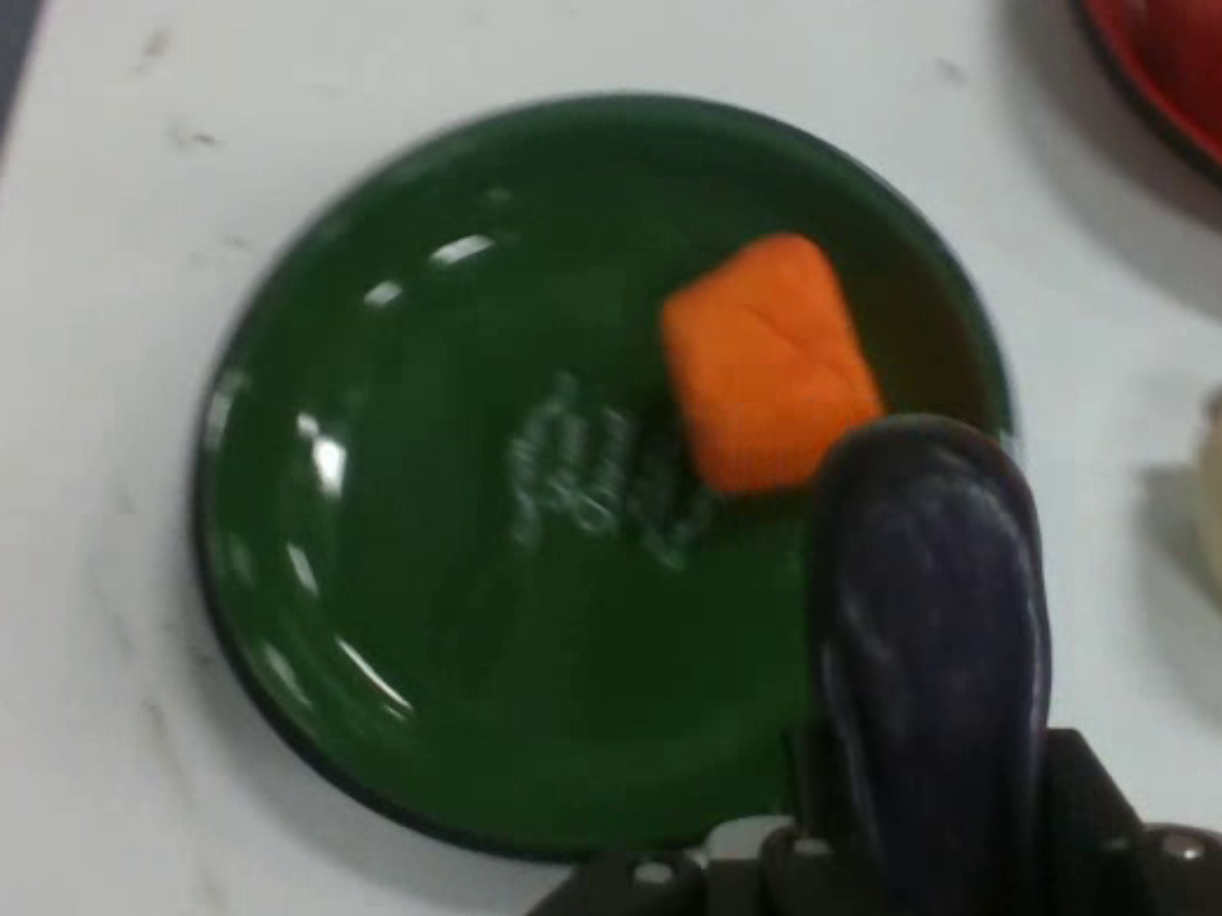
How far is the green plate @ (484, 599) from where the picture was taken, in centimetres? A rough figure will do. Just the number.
40

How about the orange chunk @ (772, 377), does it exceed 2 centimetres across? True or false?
true

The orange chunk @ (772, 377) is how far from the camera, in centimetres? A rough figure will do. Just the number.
36

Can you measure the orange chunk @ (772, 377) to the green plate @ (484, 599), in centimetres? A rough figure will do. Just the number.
10

